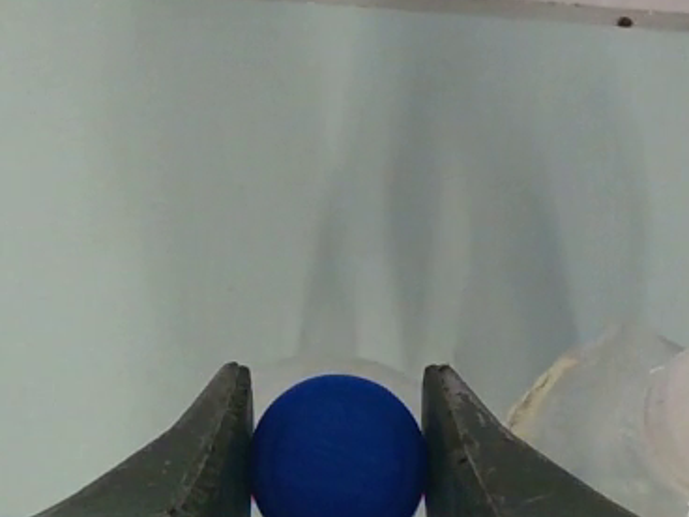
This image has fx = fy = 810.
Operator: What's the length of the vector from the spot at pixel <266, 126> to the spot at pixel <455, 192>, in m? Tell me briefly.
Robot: I'd say 0.124 m.
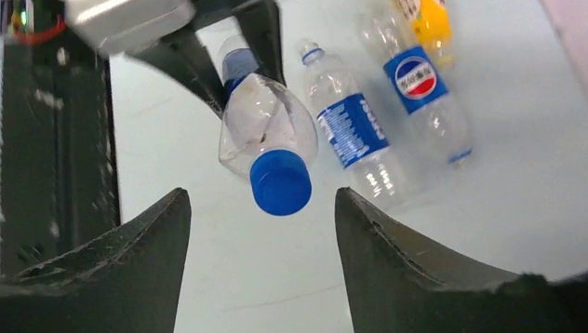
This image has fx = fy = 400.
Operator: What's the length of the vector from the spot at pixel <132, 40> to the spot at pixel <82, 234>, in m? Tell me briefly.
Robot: I'd say 0.337 m.
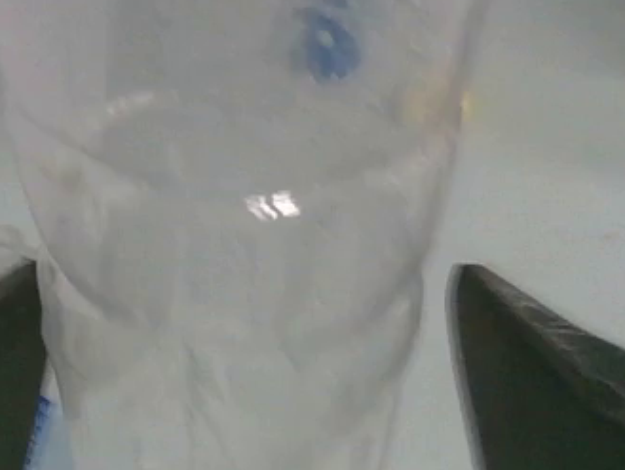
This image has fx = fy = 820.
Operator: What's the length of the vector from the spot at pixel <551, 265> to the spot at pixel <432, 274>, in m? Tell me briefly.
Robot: I'd say 0.051 m.
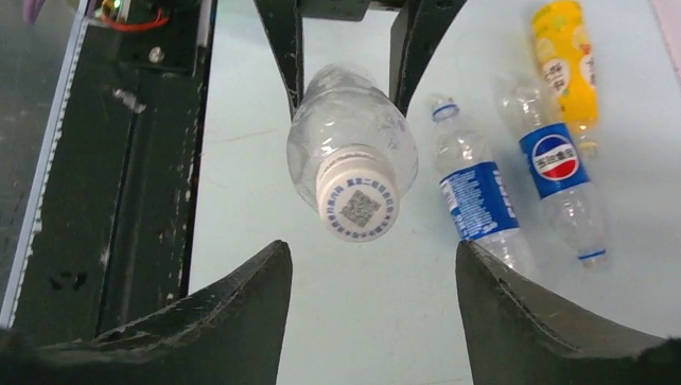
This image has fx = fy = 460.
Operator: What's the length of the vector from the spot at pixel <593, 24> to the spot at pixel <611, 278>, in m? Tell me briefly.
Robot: I'd say 0.413 m.
